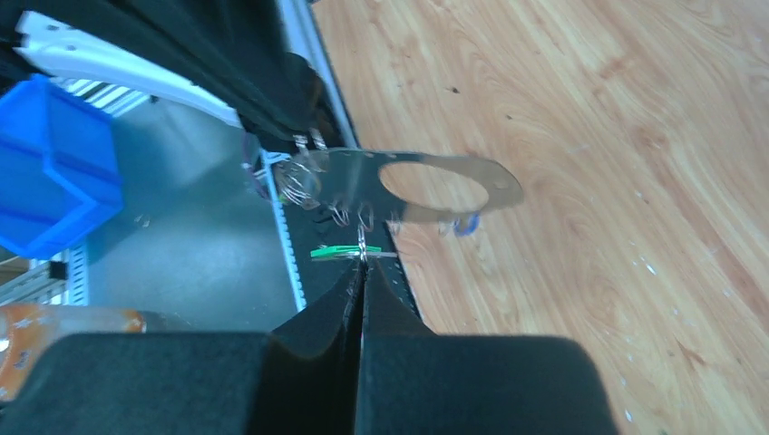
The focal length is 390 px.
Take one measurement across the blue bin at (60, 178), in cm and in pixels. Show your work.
True size ≈ 24.5 cm
Edge pixels: (61, 90), (61, 249)
Size in the image = 249 - 90 = 159 px
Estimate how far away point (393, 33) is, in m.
0.518
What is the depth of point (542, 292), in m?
0.368
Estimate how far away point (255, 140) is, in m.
0.546
